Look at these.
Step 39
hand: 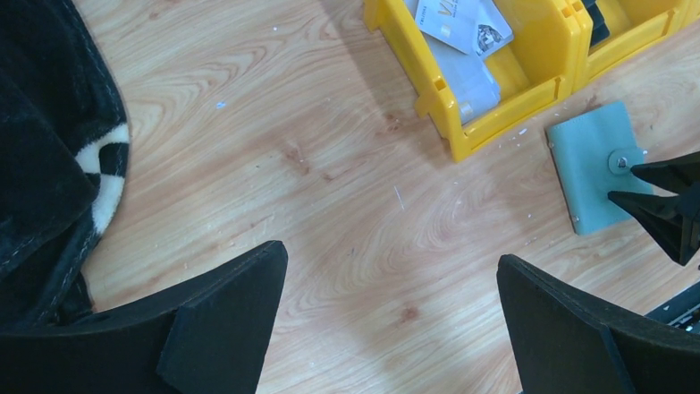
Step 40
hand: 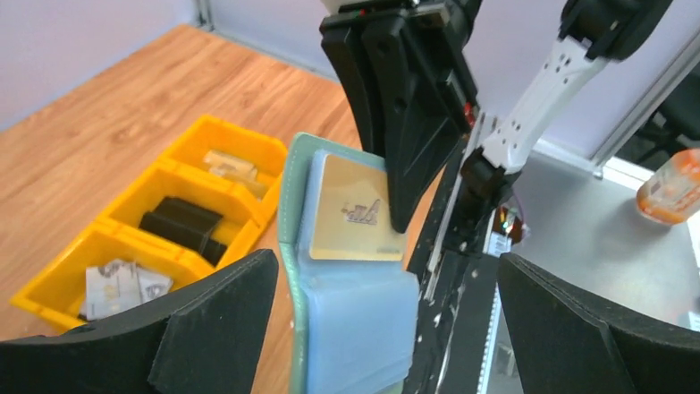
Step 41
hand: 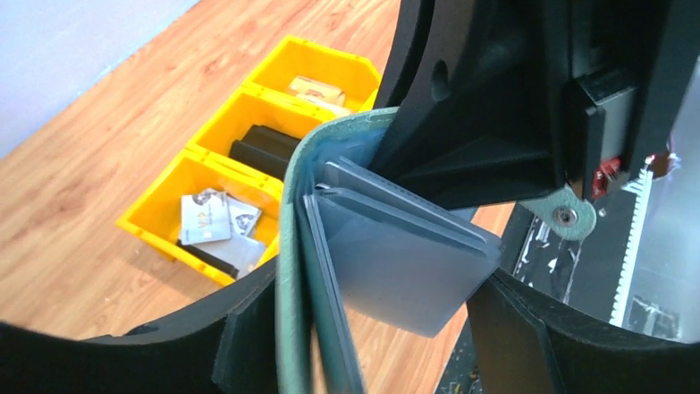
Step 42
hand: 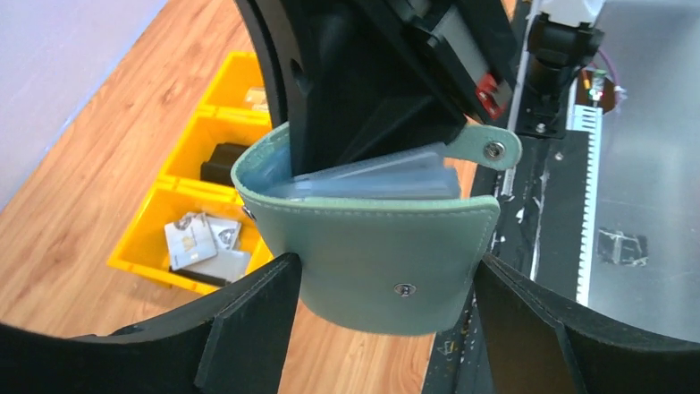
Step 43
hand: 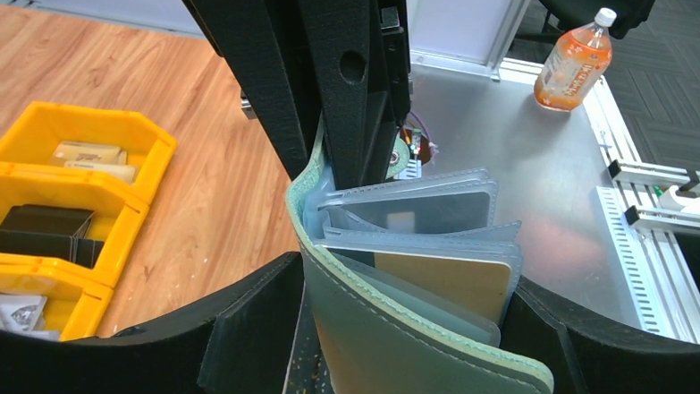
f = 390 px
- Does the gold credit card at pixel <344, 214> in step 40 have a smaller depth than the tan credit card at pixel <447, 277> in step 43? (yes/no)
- no
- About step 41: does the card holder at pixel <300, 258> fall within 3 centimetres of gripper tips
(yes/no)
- no
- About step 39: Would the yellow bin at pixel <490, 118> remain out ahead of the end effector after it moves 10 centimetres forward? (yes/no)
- yes
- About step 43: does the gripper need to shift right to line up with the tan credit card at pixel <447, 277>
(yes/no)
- yes
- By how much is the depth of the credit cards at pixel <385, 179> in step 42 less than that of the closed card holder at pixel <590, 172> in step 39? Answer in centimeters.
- 22.2 centimetres
